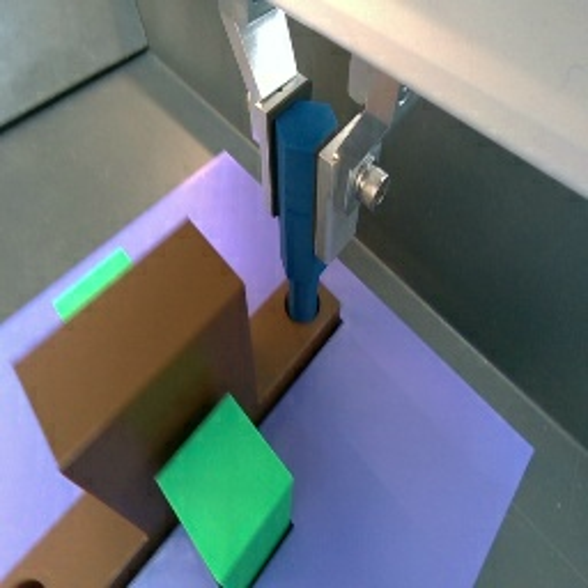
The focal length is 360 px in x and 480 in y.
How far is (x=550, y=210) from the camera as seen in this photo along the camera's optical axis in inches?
7.80

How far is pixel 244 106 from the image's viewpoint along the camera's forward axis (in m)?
0.333

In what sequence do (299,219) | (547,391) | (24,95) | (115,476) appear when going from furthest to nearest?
(24,95), (547,391), (299,219), (115,476)

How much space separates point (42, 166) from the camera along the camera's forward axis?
33.1cm

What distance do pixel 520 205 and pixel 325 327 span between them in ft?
0.424

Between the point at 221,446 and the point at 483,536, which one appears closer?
the point at 221,446

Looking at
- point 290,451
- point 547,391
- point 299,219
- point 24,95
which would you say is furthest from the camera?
point 24,95

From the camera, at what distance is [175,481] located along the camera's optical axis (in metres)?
0.108

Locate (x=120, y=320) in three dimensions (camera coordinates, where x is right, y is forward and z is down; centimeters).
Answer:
(-4.8, 10.3, 0.6)

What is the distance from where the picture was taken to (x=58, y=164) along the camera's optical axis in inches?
13.06

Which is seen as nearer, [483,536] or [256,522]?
[256,522]

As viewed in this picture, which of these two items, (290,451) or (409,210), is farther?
(409,210)

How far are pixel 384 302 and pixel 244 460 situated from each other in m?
0.182

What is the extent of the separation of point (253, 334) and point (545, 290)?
0.173 metres

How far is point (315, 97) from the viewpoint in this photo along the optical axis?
281 mm

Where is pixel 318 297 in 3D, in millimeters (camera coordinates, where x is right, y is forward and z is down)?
(17, 194, 2)

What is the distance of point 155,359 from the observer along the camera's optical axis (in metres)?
0.098

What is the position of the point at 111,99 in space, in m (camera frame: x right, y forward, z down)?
(-0.187, 0.377, -0.154)

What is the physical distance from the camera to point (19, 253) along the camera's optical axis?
285mm

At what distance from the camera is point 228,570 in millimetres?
99

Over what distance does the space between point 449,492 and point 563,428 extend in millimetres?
124

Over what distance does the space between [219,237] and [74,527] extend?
5.22 inches

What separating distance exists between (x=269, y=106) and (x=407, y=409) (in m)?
0.123
